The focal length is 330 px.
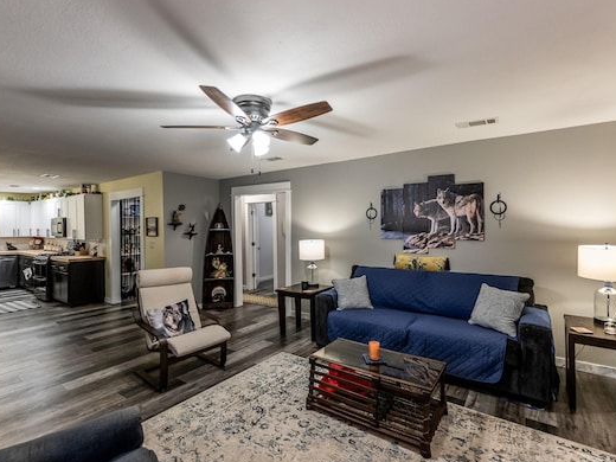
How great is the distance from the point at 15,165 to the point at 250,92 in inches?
174

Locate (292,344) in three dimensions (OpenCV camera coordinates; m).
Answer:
(-0.20, 1.39, 4.02)

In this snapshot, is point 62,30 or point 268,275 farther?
point 268,275

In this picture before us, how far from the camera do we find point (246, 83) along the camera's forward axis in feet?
7.01

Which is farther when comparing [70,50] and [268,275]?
[268,275]

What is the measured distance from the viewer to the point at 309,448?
216 centimetres

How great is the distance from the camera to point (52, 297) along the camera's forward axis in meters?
6.34

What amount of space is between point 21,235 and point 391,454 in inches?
386

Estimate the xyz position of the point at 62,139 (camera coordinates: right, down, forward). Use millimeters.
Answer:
(-2535, -948, 3359)

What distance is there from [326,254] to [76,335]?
3539mm

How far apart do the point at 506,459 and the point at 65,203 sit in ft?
27.0

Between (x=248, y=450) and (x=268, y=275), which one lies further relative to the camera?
(x=268, y=275)

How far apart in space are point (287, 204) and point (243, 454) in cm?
367

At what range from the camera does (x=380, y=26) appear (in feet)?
5.16

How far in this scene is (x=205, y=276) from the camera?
5.73m

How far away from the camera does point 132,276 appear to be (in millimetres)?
6550

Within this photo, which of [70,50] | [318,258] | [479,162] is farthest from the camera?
[318,258]

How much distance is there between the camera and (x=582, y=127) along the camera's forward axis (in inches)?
124

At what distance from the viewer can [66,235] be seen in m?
6.86

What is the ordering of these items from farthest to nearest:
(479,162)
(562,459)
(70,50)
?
(479,162), (562,459), (70,50)

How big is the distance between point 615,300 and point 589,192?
1.02 meters

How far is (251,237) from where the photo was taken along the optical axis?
737cm

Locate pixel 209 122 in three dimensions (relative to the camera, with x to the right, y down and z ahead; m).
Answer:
(-0.89, -0.97, 2.91)
